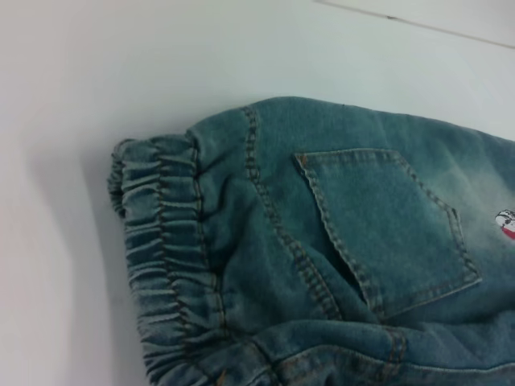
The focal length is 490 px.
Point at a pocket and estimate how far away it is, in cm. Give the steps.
Location: (397, 236)
Opposite edges: (361, 149), (425, 302)
Size in the image = √((425 - 361)² + (302 - 149)²) = 166 px
Physical size ≈ 11.4 cm
Distance from the camera = focal length × physical size / size in the image = 490 × 11.4 / 166 = 33.7 cm
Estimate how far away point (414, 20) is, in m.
0.52
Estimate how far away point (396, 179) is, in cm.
36.2
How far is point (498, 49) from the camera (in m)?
0.61
